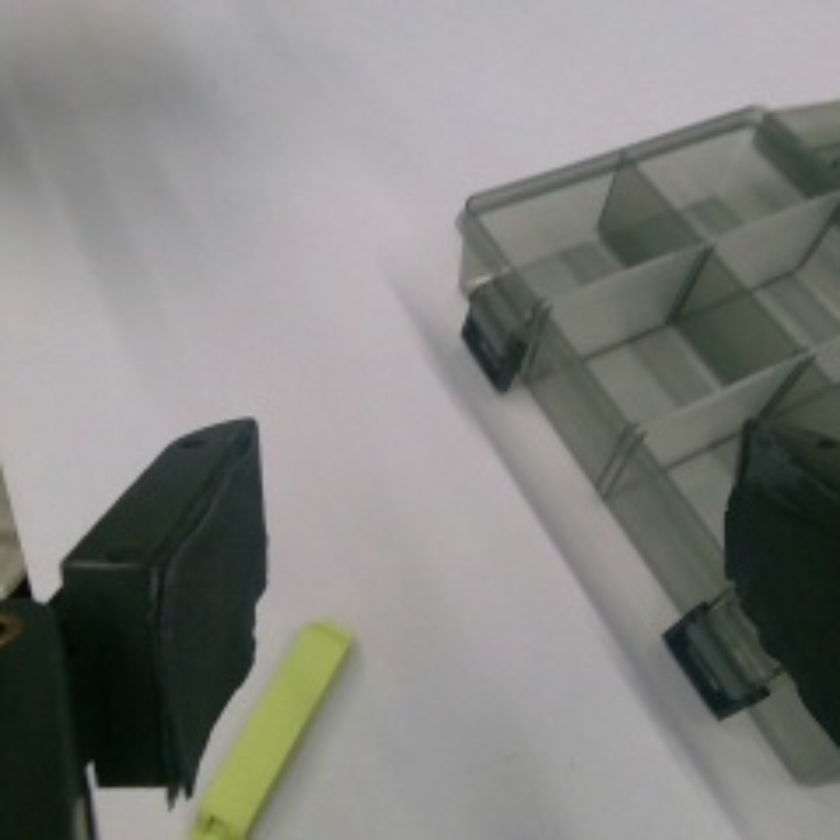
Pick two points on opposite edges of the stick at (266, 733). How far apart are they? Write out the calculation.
Actual size ≈ 1.4 cm
Endpoints: (247, 722), (296, 750)
Size in the image = √((296 − 247)² + (750 − 722)²) = 56 px
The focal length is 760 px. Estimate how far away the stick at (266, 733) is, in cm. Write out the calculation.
Depth = focal length × actual size / size in the image = 760 × 1.4 / 56 = 19.0 cm
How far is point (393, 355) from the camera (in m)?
0.266
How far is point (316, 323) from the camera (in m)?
0.271
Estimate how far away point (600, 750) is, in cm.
20.1
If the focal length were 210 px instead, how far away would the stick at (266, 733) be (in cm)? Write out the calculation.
Depth = focal length × actual size / size in the image = 210 × 1.4 / 56 = 5.2 cm
